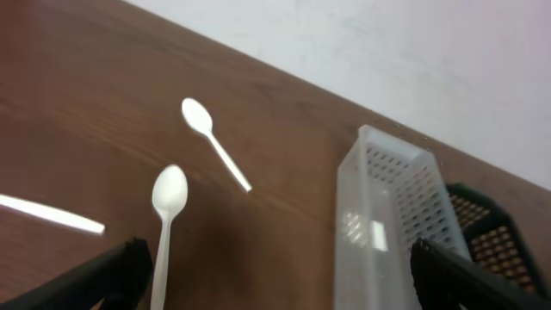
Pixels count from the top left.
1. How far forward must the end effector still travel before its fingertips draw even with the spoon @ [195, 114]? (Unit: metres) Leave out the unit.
0.318
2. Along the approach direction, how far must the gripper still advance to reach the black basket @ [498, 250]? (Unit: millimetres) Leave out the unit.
224
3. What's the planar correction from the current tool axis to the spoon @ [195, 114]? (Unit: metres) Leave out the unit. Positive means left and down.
0.119, 0.053
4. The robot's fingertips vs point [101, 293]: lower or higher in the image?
higher
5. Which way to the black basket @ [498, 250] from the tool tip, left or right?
right
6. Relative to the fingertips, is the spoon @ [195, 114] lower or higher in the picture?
higher
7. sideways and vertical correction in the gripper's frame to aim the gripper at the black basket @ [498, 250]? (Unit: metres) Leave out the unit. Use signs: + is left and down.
-0.313, 0.221
